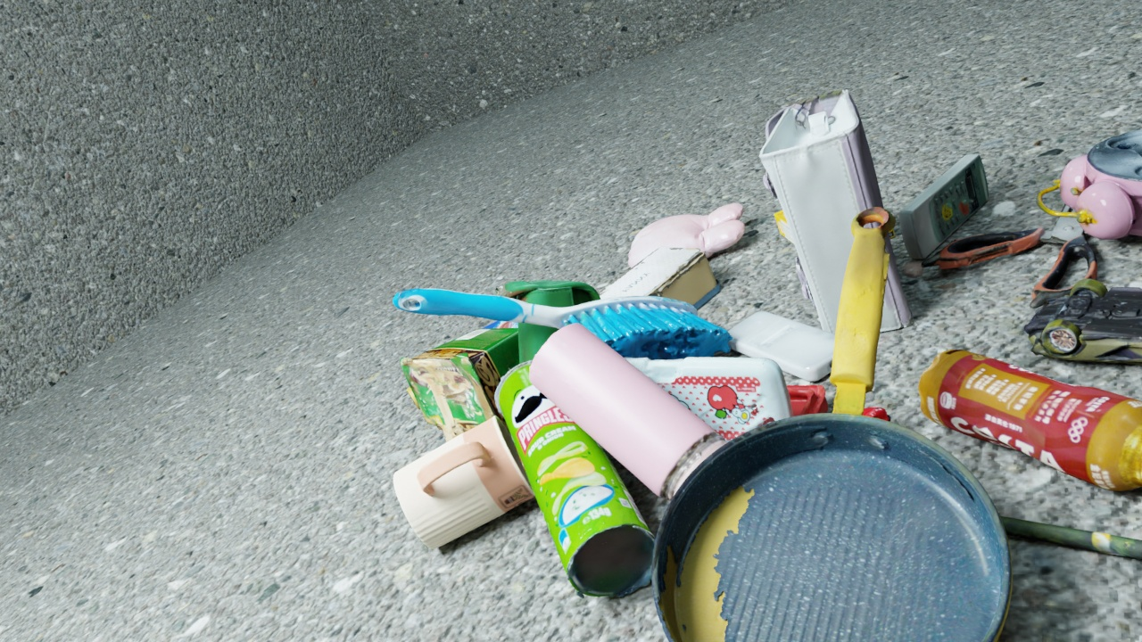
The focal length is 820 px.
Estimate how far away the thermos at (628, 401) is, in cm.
63.6
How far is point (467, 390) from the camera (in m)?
0.83
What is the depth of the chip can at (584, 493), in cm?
66.9
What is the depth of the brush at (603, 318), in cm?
78.3
